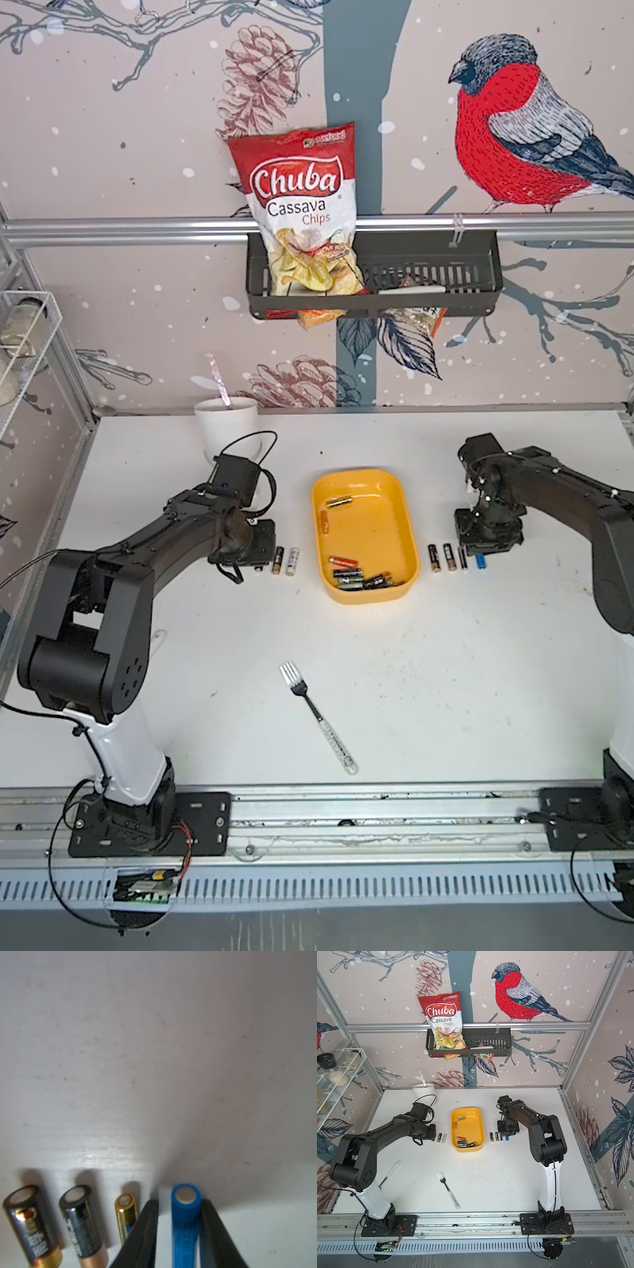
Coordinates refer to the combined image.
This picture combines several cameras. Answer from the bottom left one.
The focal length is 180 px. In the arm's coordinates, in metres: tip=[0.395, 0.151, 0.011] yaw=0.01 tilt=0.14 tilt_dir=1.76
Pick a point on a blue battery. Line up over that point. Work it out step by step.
Blue battery: pixel (185, 1222)
Where the gripper would land: (175, 1210)
Gap right in the image ≈ 0.004 m
Gap up in the image ≈ 0.006 m (as if seen from straight overhead; perspective puts the point's pixel below the landing spot)
Image right, in the arm's axes = (cos(yaw), sin(yaw)) = (cos(0.01), sin(0.01)) = (1.000, 0.010)
Image up, in the arm's axes = (-sin(yaw), cos(yaw)) = (-0.010, 1.000)
Move = gap right * image right + gap up * image up = 0.004 * (1.000, 0.010) + 0.006 * (-0.010, 1.000) = (0.004, 0.006) m
Target = tip + move = (0.395, 0.151) + (0.004, 0.006) = (0.399, 0.157) m
Length of the move = sqrt(0.004^2 + 0.006^2) = 0.007 m
Lined up to begin with (within 0.02 m)? 0.007 < 0.02, so yes
